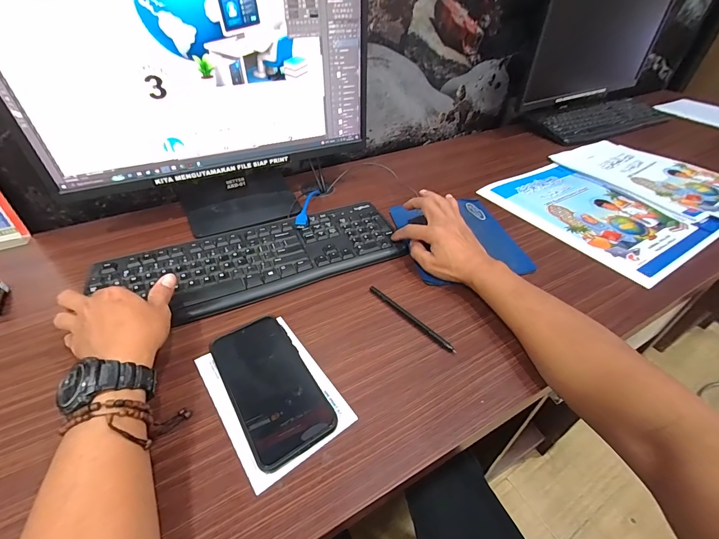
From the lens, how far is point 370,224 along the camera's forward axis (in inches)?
21.64

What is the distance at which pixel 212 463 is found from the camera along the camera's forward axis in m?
0.301

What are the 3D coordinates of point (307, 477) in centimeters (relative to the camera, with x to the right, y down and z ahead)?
(-4.6, 18.3, 29.4)

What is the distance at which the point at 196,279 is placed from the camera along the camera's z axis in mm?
450

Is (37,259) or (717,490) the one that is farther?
(37,259)

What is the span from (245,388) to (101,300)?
0.170 m

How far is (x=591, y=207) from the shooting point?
644mm

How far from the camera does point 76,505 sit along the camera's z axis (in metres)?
0.214

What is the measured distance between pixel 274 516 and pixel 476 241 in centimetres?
38.1

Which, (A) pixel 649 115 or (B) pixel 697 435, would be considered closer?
(B) pixel 697 435

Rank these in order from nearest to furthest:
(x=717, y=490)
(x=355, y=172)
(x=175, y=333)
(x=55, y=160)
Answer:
(x=717, y=490), (x=175, y=333), (x=55, y=160), (x=355, y=172)

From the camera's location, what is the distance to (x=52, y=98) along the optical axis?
424mm

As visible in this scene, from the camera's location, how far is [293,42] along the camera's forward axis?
0.502m

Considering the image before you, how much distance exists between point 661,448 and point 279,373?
0.341 meters

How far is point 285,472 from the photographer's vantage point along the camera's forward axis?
293 millimetres

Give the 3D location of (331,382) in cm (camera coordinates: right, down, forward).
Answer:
(-3.0, 12.1, 35.7)

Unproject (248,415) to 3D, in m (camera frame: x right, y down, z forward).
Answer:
(-0.106, 0.140, 0.319)

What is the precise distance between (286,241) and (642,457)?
0.467 metres

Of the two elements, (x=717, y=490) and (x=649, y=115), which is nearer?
(x=717, y=490)

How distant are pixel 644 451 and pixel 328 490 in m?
0.267

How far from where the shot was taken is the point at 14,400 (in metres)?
0.348

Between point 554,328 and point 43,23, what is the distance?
0.664 m

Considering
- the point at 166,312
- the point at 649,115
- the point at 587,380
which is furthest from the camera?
the point at 649,115
